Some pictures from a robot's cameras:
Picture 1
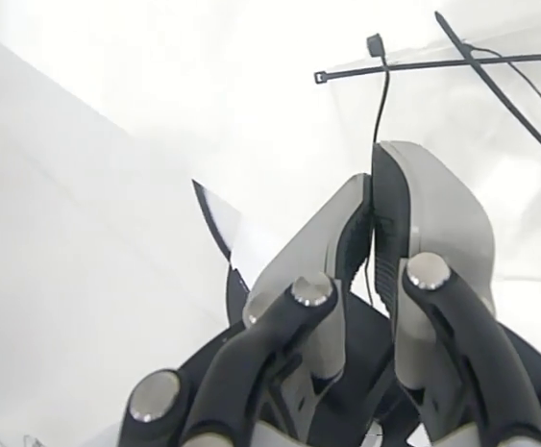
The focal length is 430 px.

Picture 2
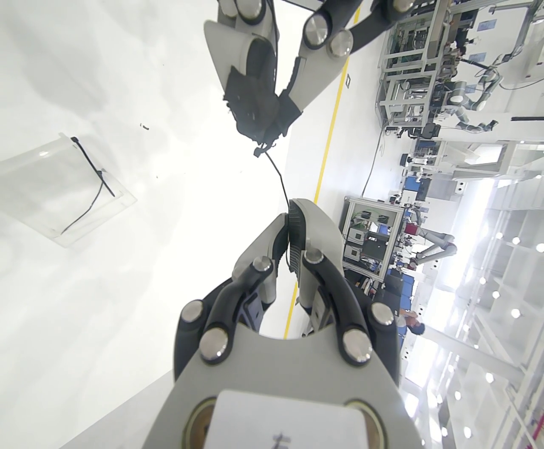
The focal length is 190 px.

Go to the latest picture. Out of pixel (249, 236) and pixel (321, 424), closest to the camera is pixel (321, 424).
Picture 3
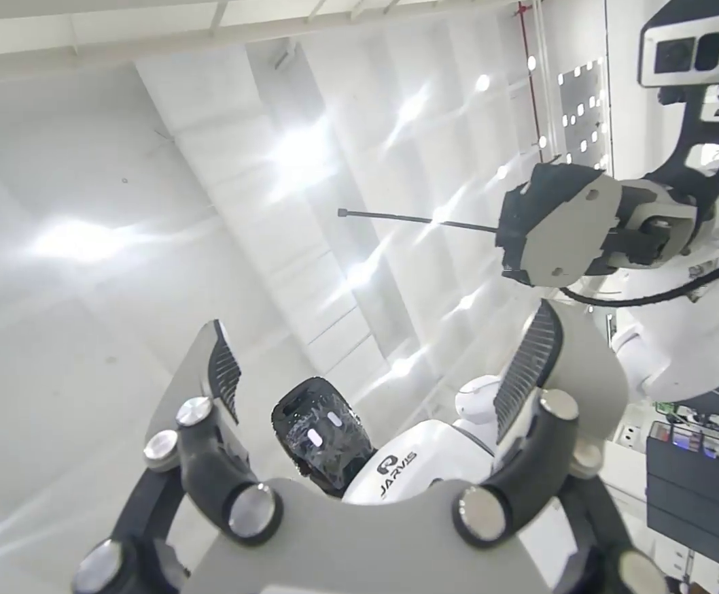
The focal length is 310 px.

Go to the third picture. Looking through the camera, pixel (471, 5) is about 6515 millimeters away.
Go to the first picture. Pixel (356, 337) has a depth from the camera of 661 millimeters.
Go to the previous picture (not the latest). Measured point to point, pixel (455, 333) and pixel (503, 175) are 4102 millimeters apart.
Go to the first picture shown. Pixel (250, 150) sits 267 millimeters from the camera.
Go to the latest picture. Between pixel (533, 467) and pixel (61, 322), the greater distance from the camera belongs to pixel (61, 322).
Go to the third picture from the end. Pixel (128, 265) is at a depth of 1763 millimeters.
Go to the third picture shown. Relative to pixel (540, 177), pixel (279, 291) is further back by 5545 millimeters.
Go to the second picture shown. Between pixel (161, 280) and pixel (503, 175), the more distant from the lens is pixel (503, 175).
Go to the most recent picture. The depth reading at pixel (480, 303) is 7445 millimeters.
